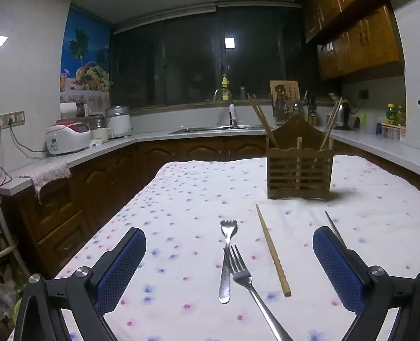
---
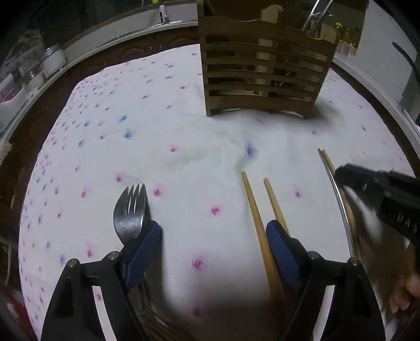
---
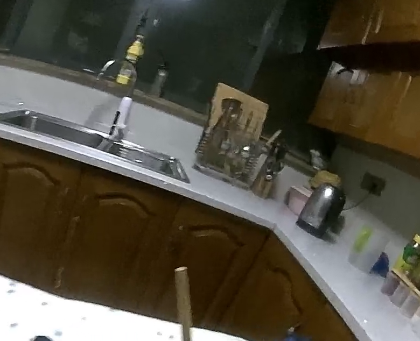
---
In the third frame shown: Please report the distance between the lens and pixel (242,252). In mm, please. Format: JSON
{"value_mm": 1258}
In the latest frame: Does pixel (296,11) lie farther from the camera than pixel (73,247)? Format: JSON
{"value": true}
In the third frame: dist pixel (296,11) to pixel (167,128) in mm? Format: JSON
{"value_mm": 1095}
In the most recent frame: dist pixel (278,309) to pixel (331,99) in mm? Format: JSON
{"value_mm": 1214}
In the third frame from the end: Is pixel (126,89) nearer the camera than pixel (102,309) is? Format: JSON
{"value": false}
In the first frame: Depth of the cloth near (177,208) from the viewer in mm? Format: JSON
{"value_mm": 431}
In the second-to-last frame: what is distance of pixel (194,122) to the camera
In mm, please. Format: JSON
{"value_mm": 165}
